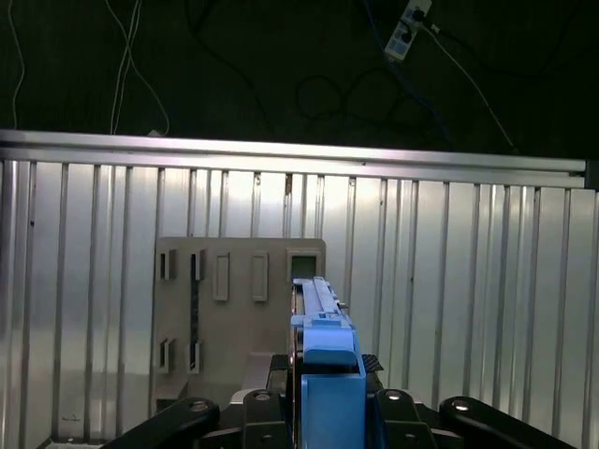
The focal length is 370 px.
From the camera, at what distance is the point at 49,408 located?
1.516 feet

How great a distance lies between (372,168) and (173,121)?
1.03 meters

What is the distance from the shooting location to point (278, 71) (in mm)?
1297

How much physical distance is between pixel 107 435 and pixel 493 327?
1.674 feet

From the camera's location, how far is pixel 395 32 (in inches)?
51.21

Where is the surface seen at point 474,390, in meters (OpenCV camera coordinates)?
(0.227, 0.208, 0.473)

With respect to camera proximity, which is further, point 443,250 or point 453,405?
point 443,250

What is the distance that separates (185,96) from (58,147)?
2.990 ft

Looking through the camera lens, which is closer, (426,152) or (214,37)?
(426,152)

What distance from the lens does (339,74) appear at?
1300 millimetres

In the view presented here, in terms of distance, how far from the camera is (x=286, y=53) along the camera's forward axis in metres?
1.30

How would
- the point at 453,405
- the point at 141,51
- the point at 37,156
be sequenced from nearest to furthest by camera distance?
the point at 453,405 → the point at 37,156 → the point at 141,51

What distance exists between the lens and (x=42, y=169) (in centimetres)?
45.9

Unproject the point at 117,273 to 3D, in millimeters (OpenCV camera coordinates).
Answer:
(-225, 56, 463)

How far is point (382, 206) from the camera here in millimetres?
474

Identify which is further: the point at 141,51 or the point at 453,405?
the point at 141,51

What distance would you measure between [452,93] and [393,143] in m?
0.28

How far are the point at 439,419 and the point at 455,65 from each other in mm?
1457

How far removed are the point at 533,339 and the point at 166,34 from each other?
4.568 feet

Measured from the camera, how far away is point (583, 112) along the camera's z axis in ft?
4.36

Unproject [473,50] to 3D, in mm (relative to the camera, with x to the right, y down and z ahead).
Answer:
(629, -636, 1314)

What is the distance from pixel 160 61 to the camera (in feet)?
4.24

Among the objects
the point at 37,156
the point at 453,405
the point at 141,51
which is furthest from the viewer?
the point at 141,51
